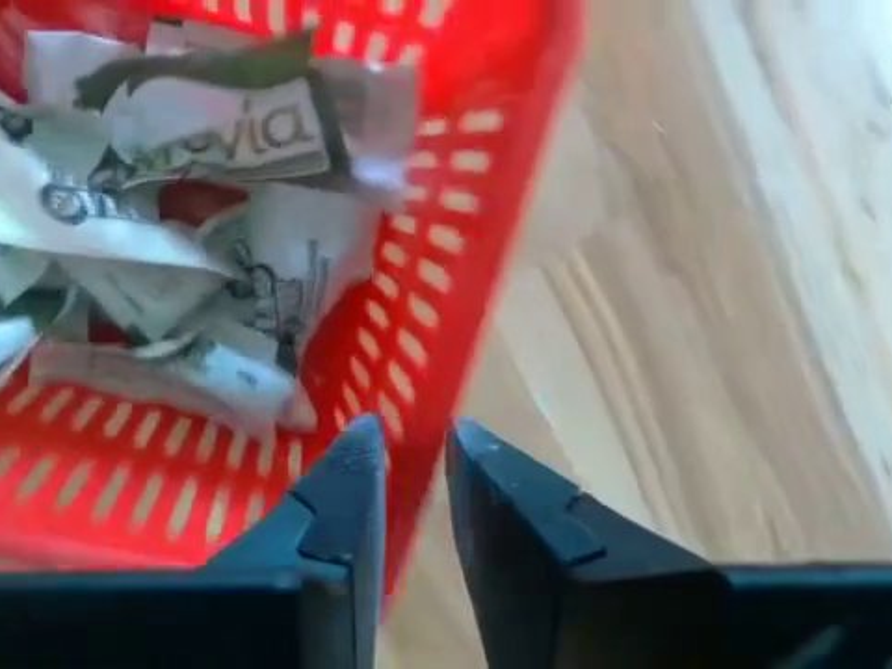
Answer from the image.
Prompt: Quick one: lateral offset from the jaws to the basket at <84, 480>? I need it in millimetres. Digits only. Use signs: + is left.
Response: 65

